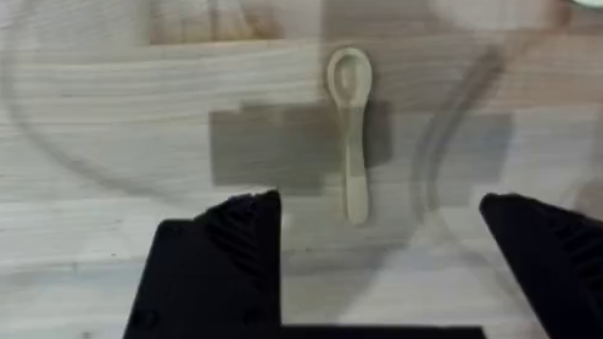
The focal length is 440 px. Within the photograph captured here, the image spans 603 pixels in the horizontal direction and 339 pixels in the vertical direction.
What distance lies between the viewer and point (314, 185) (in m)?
0.283

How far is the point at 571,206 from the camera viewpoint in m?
0.305

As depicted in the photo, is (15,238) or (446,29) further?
(15,238)

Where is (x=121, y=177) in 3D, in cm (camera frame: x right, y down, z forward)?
(-11.2, 0.5, 27.0)

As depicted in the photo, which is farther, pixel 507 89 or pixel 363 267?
pixel 363 267

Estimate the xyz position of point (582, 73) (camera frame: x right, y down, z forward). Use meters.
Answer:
(0.167, -0.057, 0.271)

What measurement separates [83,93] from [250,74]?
0.096 metres

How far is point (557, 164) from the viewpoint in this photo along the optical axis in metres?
0.292

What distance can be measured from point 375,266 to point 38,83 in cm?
24.0

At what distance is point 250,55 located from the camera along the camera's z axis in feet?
0.822

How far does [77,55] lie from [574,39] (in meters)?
0.283

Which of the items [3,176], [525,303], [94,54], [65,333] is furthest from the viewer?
[525,303]

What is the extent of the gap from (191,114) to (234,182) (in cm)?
5.0

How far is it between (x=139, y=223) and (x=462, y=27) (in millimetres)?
228

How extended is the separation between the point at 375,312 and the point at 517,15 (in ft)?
0.701

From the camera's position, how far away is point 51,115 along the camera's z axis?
0.830 feet

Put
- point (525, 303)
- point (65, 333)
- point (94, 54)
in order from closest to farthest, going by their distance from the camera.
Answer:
point (94, 54) < point (65, 333) < point (525, 303)

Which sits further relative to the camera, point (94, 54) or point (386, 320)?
point (386, 320)

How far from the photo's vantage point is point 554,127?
0.928 ft

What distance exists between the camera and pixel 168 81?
0.827 ft

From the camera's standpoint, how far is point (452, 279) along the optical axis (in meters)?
0.319

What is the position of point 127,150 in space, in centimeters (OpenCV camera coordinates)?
(-10.6, -1.1, 26.4)

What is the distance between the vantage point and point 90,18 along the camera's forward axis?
0.237m
